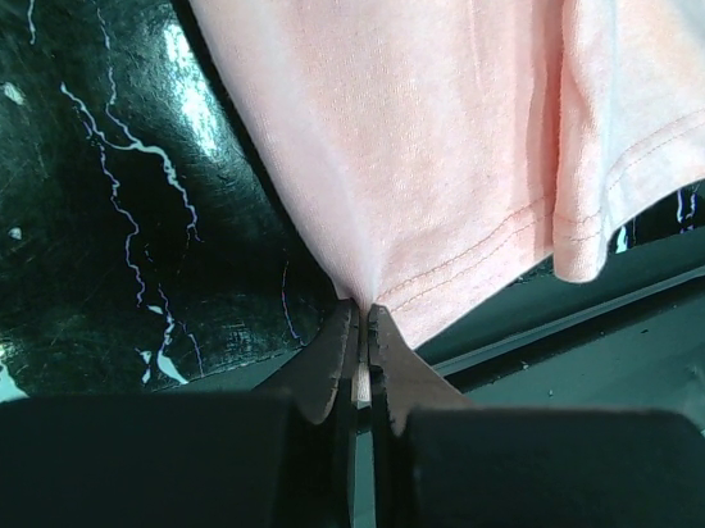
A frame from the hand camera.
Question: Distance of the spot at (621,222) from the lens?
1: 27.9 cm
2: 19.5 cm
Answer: 2

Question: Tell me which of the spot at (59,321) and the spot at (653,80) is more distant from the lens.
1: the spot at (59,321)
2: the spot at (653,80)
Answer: 2

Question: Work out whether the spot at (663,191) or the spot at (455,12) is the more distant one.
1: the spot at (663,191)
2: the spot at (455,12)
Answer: 1

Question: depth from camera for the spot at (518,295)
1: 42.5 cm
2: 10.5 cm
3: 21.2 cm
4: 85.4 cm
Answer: 3

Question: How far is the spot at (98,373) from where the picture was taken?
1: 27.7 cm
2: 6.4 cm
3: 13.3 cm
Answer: 3

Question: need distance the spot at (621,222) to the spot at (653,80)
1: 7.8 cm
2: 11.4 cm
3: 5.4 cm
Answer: 3

